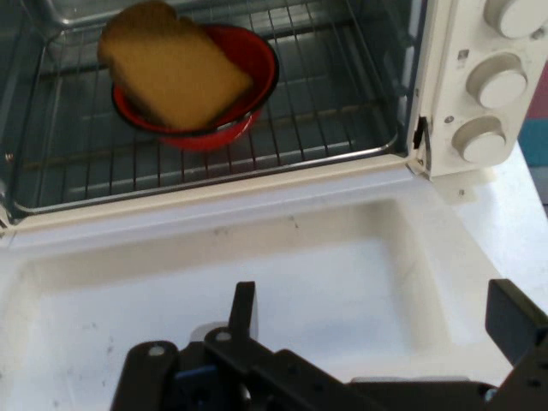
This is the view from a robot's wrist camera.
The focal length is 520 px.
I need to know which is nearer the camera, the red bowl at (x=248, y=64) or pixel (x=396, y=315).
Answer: pixel (x=396, y=315)
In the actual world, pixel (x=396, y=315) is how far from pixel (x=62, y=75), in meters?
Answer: 0.481 m
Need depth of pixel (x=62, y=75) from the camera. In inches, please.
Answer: 25.0 in
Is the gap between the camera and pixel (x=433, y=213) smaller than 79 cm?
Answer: yep
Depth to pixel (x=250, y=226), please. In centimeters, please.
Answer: 50.8 cm
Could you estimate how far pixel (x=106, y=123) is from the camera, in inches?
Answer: 23.3 in
